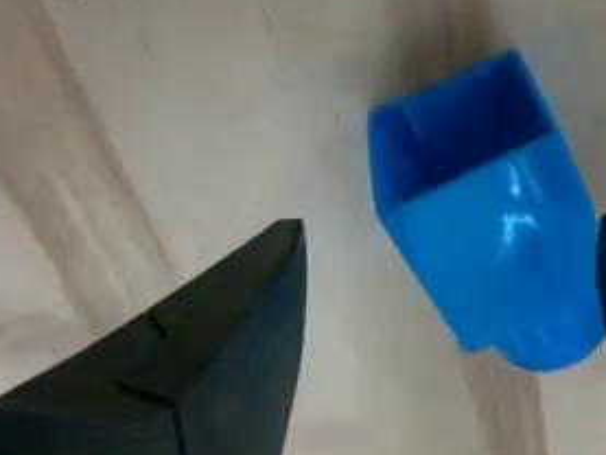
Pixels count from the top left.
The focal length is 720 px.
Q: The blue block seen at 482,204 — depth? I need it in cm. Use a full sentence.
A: The z-distance from the camera to the blue block seen at 482,204 is 11 centimeters.
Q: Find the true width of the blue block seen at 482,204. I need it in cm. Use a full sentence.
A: The true width of the blue block seen at 482,204 is 3 centimeters.
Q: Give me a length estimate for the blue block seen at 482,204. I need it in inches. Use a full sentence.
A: Lengthwise, the blue block seen at 482,204 comes in at around 2 inches.
